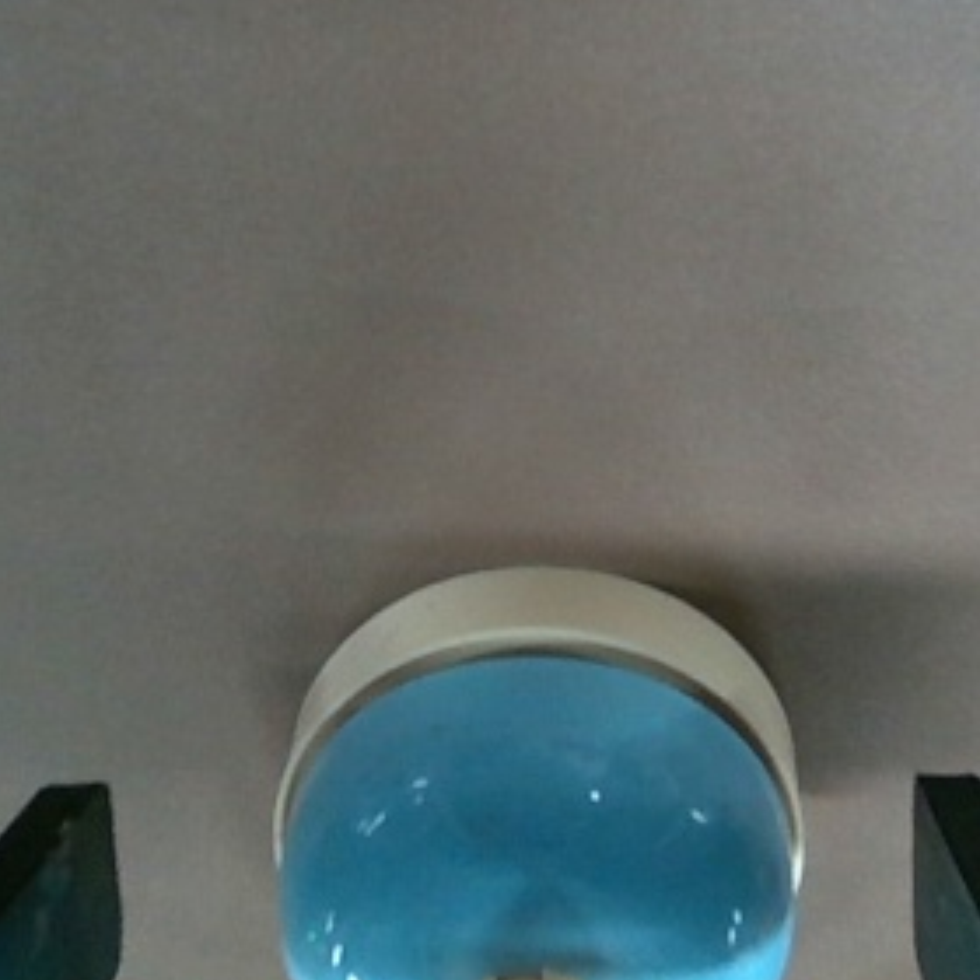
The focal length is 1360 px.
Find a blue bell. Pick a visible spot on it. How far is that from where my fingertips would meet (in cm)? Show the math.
Where the fingertips would meet: pixel (513, 803), depth ≈ 16.4 cm
Blue bell: pixel (547, 862), depth ≈ 13.4 cm
Ahead = object depth - fingertip depth = 13.4 - 16.4 = -3.0 cm
Right of the fingertips ≈ 0.5 cm
Down from the fingertips ≈ -0.5 cm
Distance = √(ahead² + right² + down²) = √((-3.0)² + 0.5² + (-0.5)²) = 3.1 cm
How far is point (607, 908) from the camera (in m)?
0.134
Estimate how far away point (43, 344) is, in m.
0.153
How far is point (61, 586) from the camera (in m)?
0.164
